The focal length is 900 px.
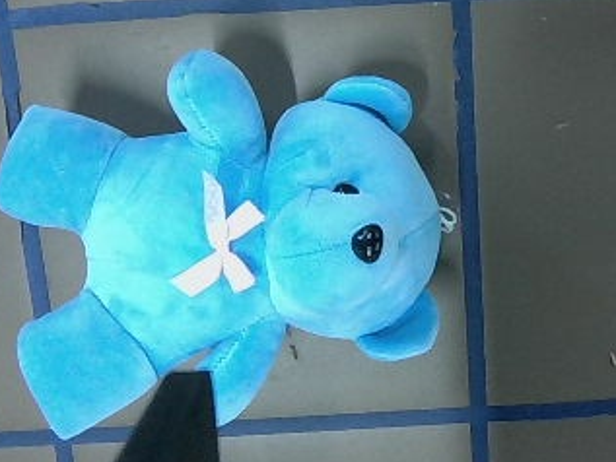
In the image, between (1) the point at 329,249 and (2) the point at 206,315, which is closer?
(1) the point at 329,249

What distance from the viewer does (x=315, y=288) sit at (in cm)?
40.8

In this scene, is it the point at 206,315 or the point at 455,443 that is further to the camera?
the point at 455,443

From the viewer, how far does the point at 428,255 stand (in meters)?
0.437

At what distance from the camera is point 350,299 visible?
0.409 metres

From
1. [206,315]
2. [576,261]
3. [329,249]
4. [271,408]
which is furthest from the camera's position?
[271,408]

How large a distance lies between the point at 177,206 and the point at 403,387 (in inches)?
6.38

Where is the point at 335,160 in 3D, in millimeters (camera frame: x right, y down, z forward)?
(13, -33, 415)

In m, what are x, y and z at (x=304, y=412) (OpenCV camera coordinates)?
(-0.001, 0.099, 0.504)

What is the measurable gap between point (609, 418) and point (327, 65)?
0.245 meters

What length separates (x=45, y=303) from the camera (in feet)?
1.669

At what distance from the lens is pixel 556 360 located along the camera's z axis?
48.1cm

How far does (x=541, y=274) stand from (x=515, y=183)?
0.052 metres

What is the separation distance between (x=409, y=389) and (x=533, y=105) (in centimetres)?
16.8

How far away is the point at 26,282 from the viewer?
507 mm

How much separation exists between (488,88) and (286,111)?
0.348ft

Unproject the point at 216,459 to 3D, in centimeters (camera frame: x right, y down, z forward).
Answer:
(-1.4, 3.5, 14.5)

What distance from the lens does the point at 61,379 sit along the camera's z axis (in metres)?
0.433

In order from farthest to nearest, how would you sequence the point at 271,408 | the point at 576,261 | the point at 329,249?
the point at 271,408
the point at 576,261
the point at 329,249

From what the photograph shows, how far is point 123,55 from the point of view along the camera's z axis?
475 millimetres

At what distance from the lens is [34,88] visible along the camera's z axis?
19.08 inches

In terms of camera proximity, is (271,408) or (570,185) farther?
(271,408)

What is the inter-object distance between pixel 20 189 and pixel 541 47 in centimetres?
26.3
